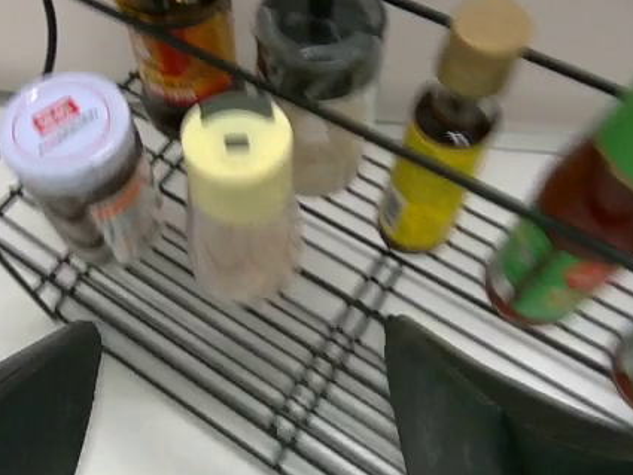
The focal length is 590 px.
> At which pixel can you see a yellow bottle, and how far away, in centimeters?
(446, 139), 25 cm
